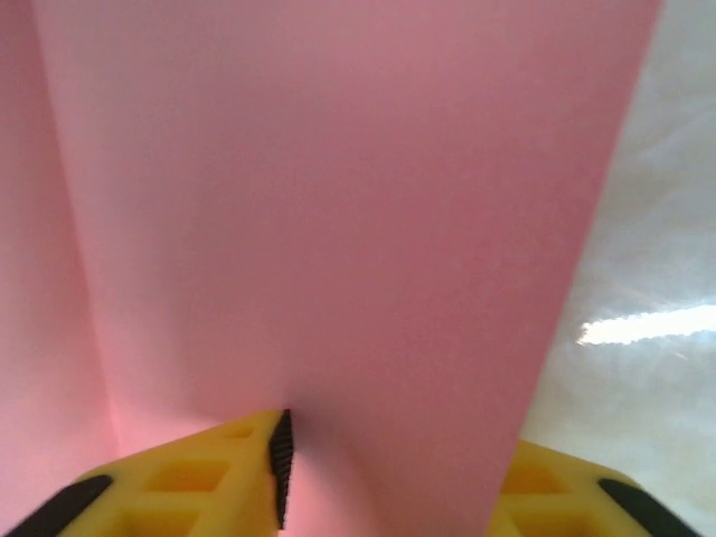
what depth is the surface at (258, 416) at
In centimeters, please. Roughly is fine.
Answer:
9 centimeters
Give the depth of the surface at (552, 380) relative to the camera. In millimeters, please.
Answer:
81 millimeters
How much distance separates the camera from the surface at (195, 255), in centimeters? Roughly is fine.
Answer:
9 centimeters
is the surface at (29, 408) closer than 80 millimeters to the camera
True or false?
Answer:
False
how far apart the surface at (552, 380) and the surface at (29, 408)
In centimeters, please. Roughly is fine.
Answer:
13 centimeters
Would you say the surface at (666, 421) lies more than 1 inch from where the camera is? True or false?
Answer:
True
